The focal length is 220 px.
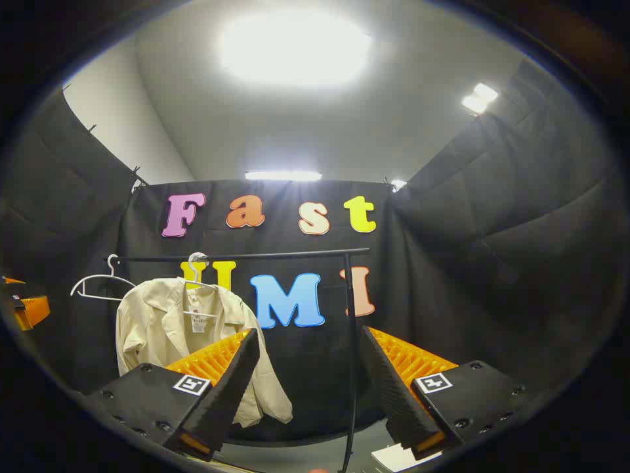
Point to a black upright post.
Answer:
(352, 341)

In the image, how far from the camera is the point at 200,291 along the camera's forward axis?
541mm

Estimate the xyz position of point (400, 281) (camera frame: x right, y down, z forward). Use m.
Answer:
(0.476, 0.279, 1.071)

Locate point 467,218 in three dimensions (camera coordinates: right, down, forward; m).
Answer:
(0.600, -0.085, 0.665)

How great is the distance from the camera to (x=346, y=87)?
5.118 feet

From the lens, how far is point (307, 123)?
6.711 feet

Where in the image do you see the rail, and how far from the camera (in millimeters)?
[255, 256], 505 millimeters

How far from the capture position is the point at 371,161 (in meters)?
2.659

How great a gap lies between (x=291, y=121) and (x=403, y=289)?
2141mm

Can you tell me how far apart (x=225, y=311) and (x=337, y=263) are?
2.317 ft

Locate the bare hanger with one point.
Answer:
(104, 286)

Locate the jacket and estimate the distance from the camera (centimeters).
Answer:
(157, 322), 36.9 centimeters

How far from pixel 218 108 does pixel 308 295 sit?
2.211m

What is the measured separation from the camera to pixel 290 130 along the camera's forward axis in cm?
212.5

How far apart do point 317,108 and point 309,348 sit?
2.344m

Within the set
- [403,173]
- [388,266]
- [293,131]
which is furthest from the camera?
[403,173]

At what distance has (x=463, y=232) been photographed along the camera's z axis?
68.3 cm

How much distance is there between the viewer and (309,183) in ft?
4.411

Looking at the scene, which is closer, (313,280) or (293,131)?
(313,280)

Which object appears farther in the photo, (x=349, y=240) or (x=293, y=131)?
(x=293, y=131)

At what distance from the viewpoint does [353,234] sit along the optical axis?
1.202 metres
